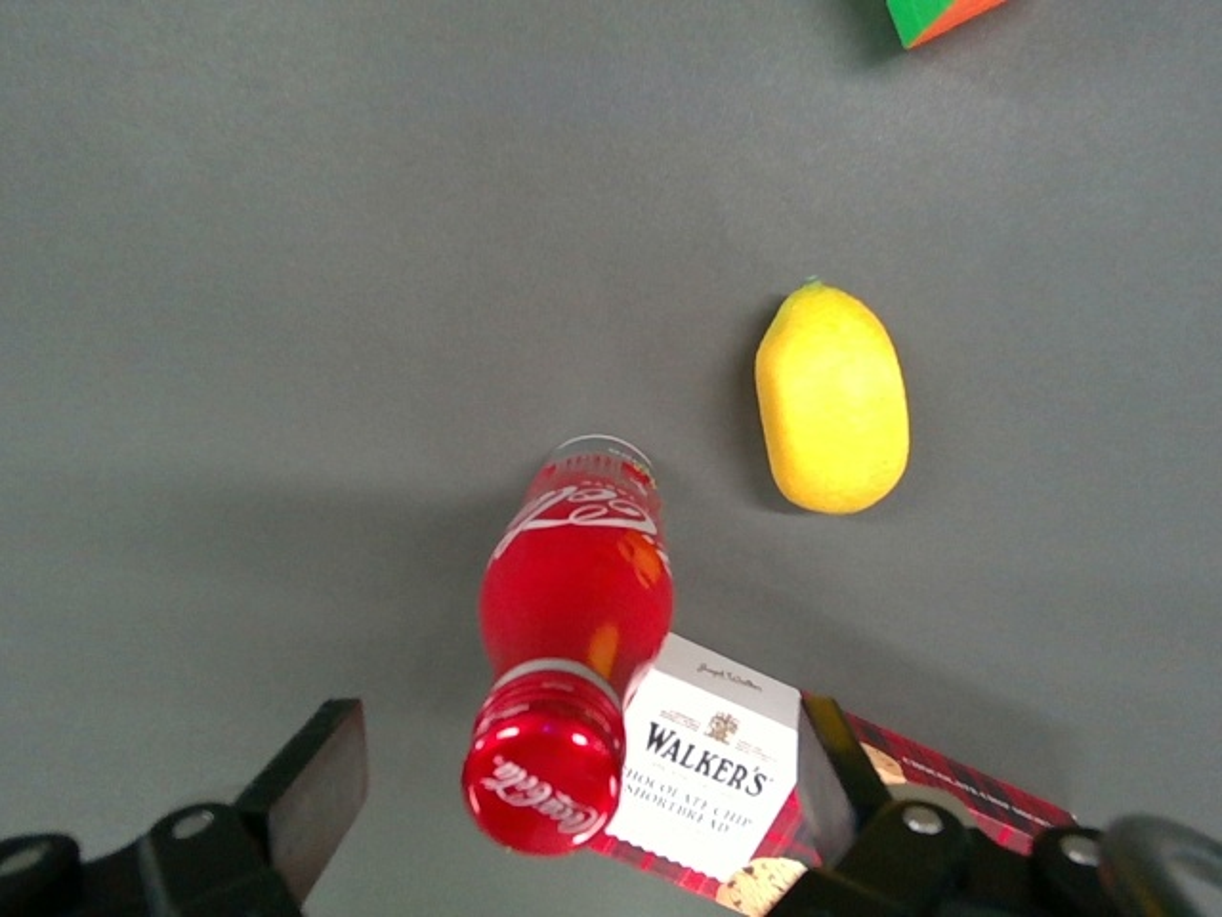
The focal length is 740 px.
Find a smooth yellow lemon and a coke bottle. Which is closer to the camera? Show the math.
Smooth yellow lemon: at (833, 400), depth ~ 24.7 cm
Coke bottle: at (566, 640), depth ~ 15.3 cm
Comparison: 15.3 < 24.7
Closer to the camera: coke bottle
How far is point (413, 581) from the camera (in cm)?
31.0
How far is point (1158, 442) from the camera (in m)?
0.30
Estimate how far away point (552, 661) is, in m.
0.14
